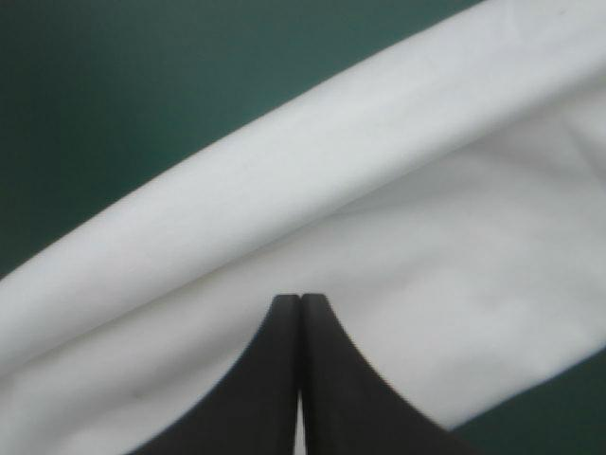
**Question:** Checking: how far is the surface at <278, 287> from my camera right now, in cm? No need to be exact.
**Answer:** Depth: 20 centimetres.

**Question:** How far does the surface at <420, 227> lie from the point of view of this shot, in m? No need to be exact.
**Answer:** Estimated at 0.21 metres.

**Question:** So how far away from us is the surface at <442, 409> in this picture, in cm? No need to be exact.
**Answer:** Roughly 19 centimetres from the viewpoint.

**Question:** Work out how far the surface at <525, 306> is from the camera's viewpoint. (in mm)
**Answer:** It's about 198 millimetres away.

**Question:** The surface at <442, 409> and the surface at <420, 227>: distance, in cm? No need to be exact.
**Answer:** About 8 centimetres apart.

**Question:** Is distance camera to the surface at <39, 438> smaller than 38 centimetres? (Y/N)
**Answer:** Y

